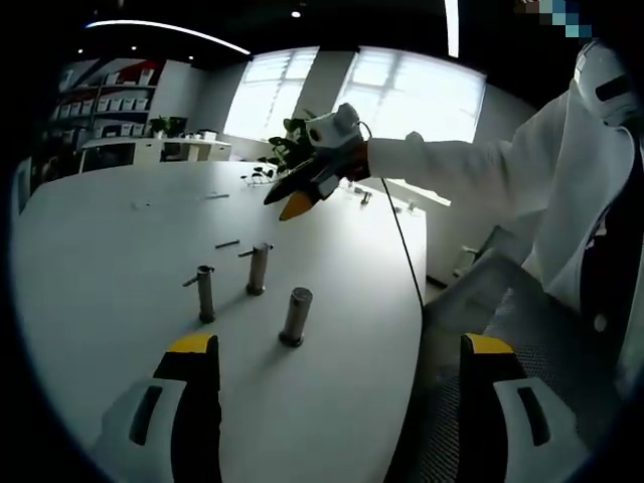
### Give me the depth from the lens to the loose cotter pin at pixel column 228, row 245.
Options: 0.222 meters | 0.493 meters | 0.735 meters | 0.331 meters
0.331 meters

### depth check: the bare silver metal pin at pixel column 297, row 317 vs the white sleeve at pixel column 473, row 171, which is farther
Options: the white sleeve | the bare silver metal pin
the white sleeve

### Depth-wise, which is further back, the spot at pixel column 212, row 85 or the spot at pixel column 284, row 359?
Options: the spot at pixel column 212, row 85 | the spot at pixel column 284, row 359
the spot at pixel column 212, row 85

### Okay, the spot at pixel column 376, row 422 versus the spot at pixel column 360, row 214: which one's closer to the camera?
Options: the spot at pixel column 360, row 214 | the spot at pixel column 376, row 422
the spot at pixel column 376, row 422

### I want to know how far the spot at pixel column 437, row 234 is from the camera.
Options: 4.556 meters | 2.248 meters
2.248 meters

